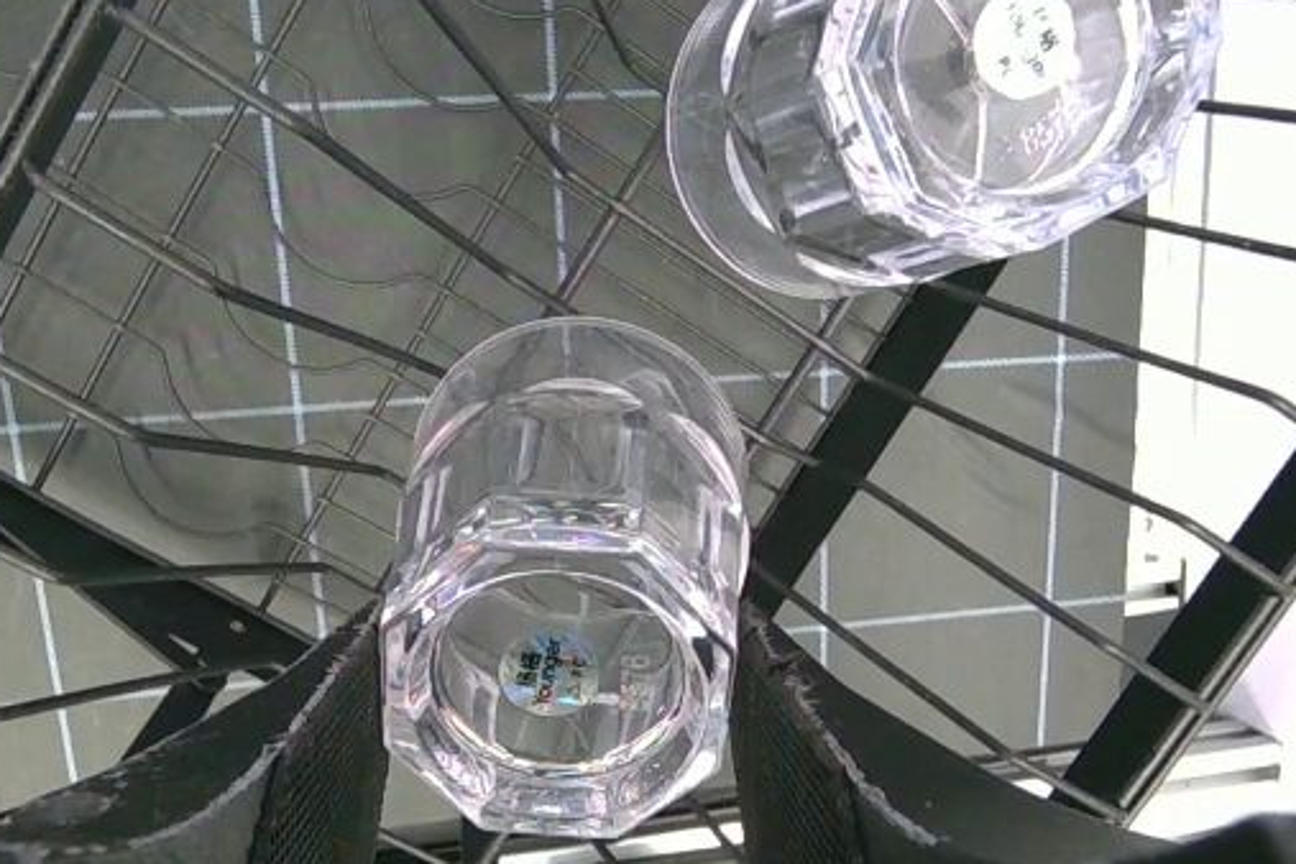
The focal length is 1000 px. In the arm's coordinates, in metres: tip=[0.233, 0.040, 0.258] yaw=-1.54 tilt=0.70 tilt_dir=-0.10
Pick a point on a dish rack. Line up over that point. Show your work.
Dish rack: at (24, 405)
Going straight down, the gripper lands at: (562, 621)
Offset right in the picture ≈ -0.178 m
Offset up in the picture ≈ 0.012 m
Picture right, in the arm's axes = (cos(yaw), sin(yaw)) = (cos(-1.54), sin(-1.54)) = (0.031, -1.000)
Picture up, in the arm's axes = (-sin(yaw), cos(yaw)) = (1.000, 0.031)
Move = offset right * picture right + offset up * picture up = -0.178 * (0.031, -1.000) + 0.012 * (1.000, 0.031) = (0.006, 0.178) m
Goal = tip + move = (0.233, 0.040) + (0.006, 0.178) = (0.239, 0.218) m
Length of the move = sqrt(0.006^2 + 0.178^2) = 0.178 m
Lined up before moving (within 0.02 m)? 0.178 >= 0.02, so no
